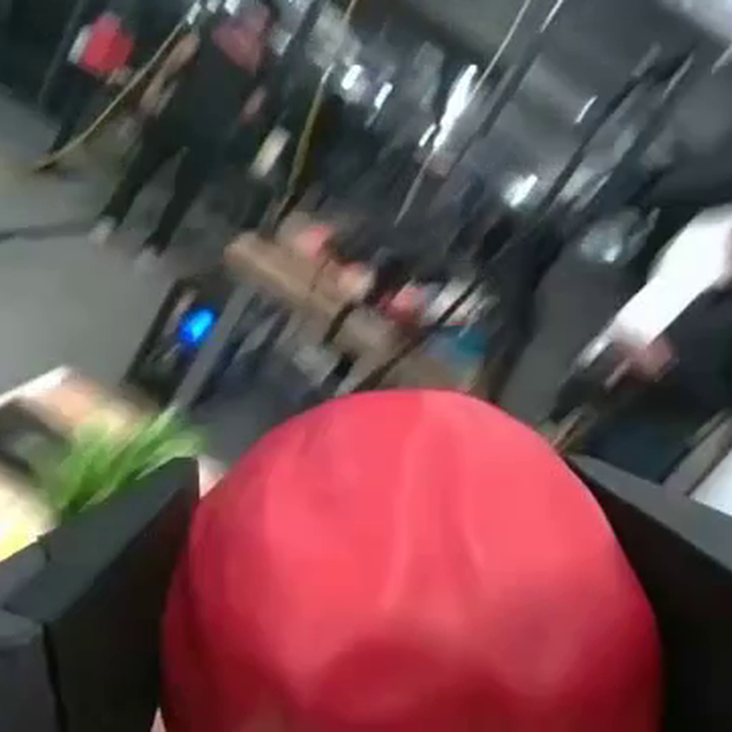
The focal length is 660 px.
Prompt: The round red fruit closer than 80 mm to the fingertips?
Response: yep

